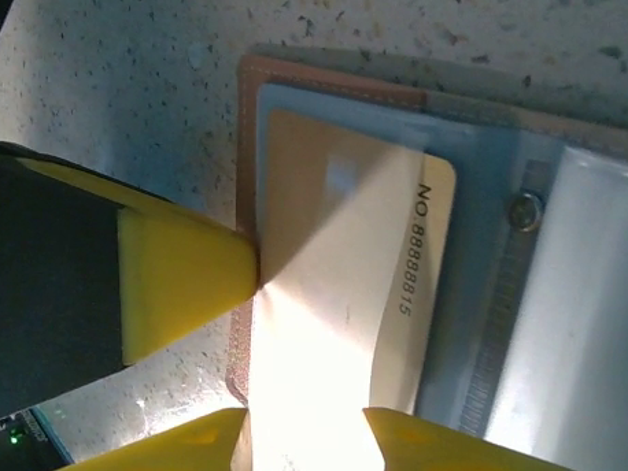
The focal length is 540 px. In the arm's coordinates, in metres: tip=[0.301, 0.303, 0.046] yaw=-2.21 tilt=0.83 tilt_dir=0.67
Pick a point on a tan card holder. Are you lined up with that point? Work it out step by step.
Tan card holder: pixel (569, 299)
Going straight down, the gripper lands at: (414, 369)
Error right in the image: about 0.030 m
Error up in the image: about 0.026 m
Image right, in the arm's axes = (cos(yaw), sin(yaw)) = (cos(-2.21), sin(-2.21)) = (-0.597, -0.803)
Image up, in the arm's axes = (-sin(yaw), cos(yaw)) = (0.803, -0.597)
Move = error right * image right + error up * image up = 0.030 * (-0.597, -0.803) + 0.026 * (0.803, -0.597) = (0.003, -0.040) m
Target = tip + move = (0.301, 0.303) + (0.003, -0.040) = (0.304, 0.263) m
Distance to move = sqrt(0.003^2 + (-0.040)^2) = 0.040 m
Lined up (within 0.02 m)? 0.040 >= 0.02, so no
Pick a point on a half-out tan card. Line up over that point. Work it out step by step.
Half-out tan card: pixel (336, 258)
Going straight down, the gripper lands at: (414, 369)
Error right in the image: about -0.023 m
Error up in the image: about 0.020 m
Image right, in the arm's axes = (cos(yaw), sin(yaw)) = (cos(-2.21), sin(-2.21)) = (-0.597, -0.803)
Image up, in the arm's axes = (-sin(yaw), cos(yaw)) = (0.803, -0.597)
Move = error right * image right + error up * image up = -0.023 * (-0.597, -0.803) + 0.020 * (0.803, -0.597) = (0.030, 0.007) m
Target = tip + move = (0.301, 0.303) + (0.030, 0.007) = (0.331, 0.310) m
Distance to move = sqrt(0.030^2 + 0.007^2) = 0.031 m
Lined up to begin with (within 0.02 m)? 0.031 >= 0.02, so no
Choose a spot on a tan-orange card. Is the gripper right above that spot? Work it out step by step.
Tan-orange card: pixel (336, 230)
Going straight down, the gripper lands at: (414, 369)
Error right in the image: about -0.022 m
Error up in the image: about 0.027 m
Image right, in the arm's axes = (cos(yaw), sin(yaw)) = (cos(-2.21), sin(-2.21)) = (-0.597, -0.803)
Image up, in the arm's axes = (-sin(yaw), cos(yaw)) = (0.803, -0.597)
Move = error right * image right + error up * image up = -0.022 * (-0.597, -0.803) + 0.027 * (0.803, -0.597) = (0.035, 0.002) m
Target = tip + move = (0.301, 0.303) + (0.035, 0.002) = (0.336, 0.305) m
Distance to move = sqrt(0.035^2 + 0.002^2) = 0.035 m
Lined up (within 0.02 m)? 0.035 >= 0.02, so no
